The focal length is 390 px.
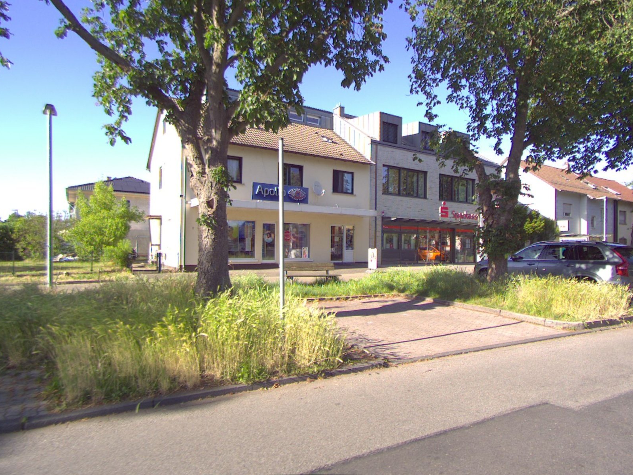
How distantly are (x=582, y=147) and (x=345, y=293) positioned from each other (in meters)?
13.5

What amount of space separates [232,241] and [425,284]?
11.5 metres

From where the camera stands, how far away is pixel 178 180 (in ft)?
59.5

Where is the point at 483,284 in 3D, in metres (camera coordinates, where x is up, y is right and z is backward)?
(-1.21, 4.45, -10.35)

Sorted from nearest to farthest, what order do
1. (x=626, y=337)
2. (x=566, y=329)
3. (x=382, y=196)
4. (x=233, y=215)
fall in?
(x=626, y=337), (x=566, y=329), (x=233, y=215), (x=382, y=196)

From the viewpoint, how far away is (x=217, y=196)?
23.0 feet

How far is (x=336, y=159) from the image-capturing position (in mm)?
22911

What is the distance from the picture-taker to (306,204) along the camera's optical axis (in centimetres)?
2003

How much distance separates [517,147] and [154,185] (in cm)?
1962

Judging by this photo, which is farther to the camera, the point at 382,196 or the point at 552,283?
the point at 382,196

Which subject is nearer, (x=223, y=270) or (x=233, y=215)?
(x=223, y=270)

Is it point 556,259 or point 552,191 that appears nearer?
point 556,259

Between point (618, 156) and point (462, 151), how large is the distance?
10.9m

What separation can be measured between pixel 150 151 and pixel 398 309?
20.9 meters

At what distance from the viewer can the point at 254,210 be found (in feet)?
65.9

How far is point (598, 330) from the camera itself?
7.20 m

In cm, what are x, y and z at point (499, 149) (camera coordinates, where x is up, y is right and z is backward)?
(237, 515, -1094)

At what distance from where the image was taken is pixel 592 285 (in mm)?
8308

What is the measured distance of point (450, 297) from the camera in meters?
10.2

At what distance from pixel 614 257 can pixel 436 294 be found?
14.9ft

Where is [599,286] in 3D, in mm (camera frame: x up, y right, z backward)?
(-1042, 6293, -8656)

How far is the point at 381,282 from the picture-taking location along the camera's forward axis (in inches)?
478

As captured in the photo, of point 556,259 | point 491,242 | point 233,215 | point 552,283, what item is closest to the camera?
point 552,283
